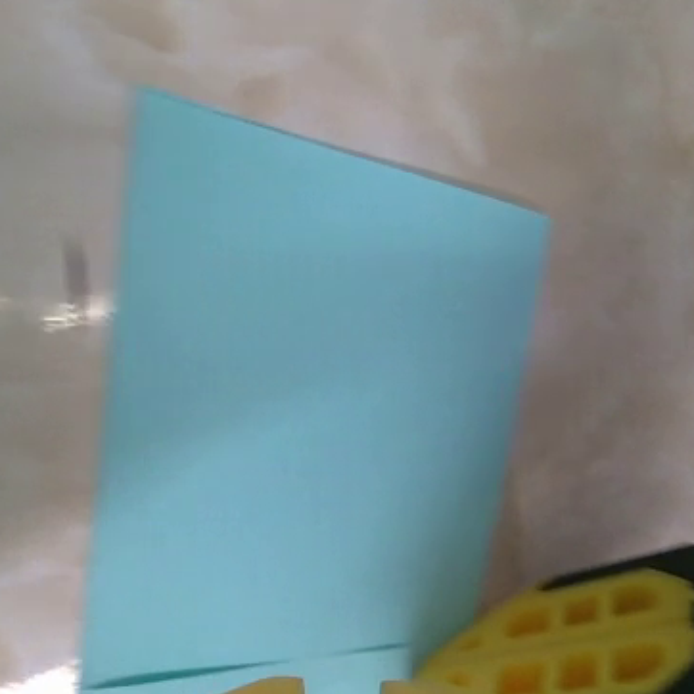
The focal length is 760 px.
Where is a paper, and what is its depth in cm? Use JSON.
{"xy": [326, 303], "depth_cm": 13.9}
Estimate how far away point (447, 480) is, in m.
0.168
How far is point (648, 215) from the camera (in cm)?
19.6
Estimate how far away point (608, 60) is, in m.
0.174
